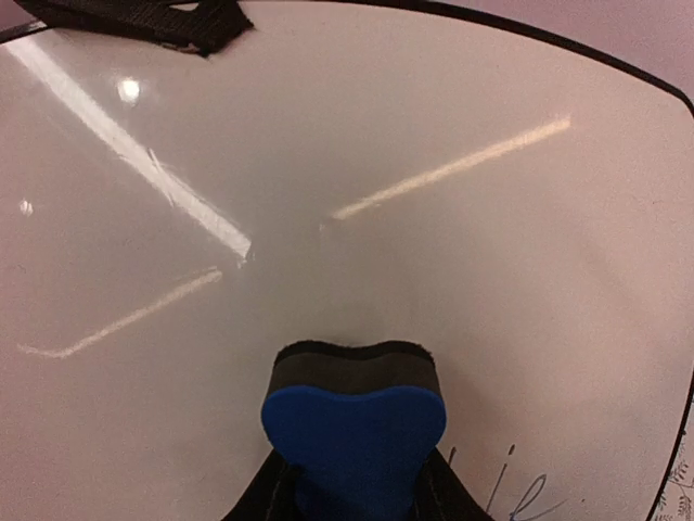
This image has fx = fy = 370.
- Which lies at a greater distance from the gripper's fingertips, the clamped blue eraser at (355,417) or the whiteboard at (434,217)?
- The whiteboard.
- camera fixed. does the handwriting at (529,495) move left or right to get centred horizontally?
- Left.
- If the handwriting at (529,495) stays put, does the clamped blue eraser at (355,417) need a nudge closer to the camera or farther from the camera to meet it?
- Farther.
- Which way, up or down in the image, would the whiteboard at (434,217) have to slide to end up at the handwriting at (529,495)?
- Down.
